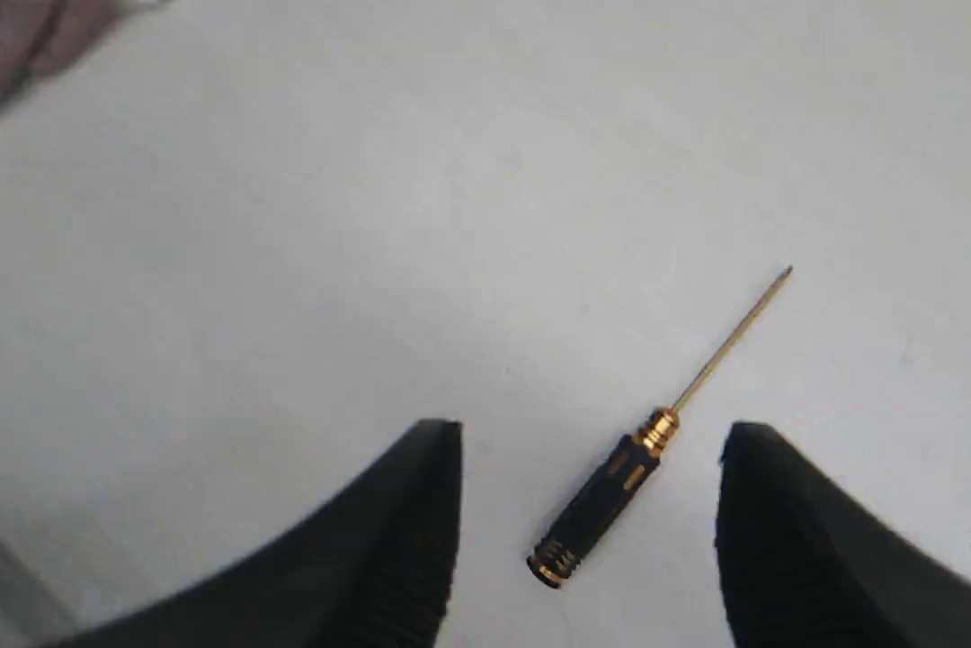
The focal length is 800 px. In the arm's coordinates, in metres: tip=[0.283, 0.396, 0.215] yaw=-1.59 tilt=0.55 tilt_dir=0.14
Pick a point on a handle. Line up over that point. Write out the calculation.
Handle: pixel (601, 504)
Going straight down, the gripper lands at: (629, 454)
Error right in the image: about -0.011 m
Error up in the image: about -0.020 m
Image right, in the arm's axes = (cos(yaw), sin(yaw)) = (cos(-1.59), sin(-1.59)) = (-0.019, -1.000)
Image up, in the arm's axes = (-sin(yaw), cos(yaw)) = (1.000, -0.019)
Move = error right * image right + error up * image up = -0.011 * (-0.019, -1.000) + (-0.020) * (1.000, -0.019) = (-0.020, 0.011) m
Goal = tip + move = (0.283, 0.396) + (-0.020, 0.011) = (0.263, 0.407) m
Length of the move = sqrt((-0.020)^2 + 0.011^2) = 0.023 m
Lined up before moving (within 0.02 m)? 0.023 >= 0.02, so no
